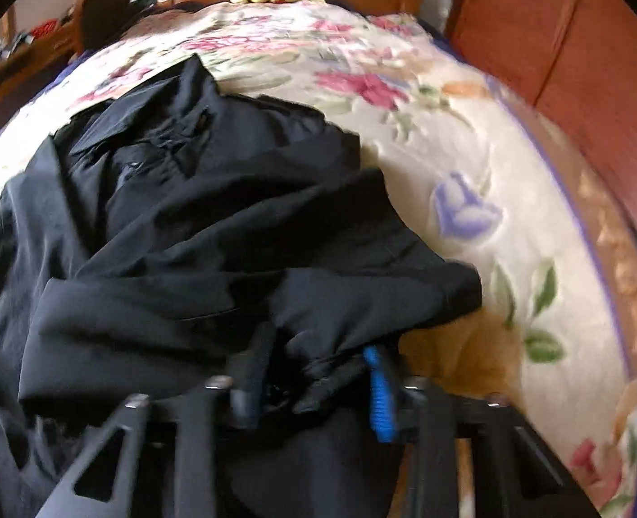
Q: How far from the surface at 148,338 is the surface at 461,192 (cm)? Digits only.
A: 28.2
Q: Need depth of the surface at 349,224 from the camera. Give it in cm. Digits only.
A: 16.1
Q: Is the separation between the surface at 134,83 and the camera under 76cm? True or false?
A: True
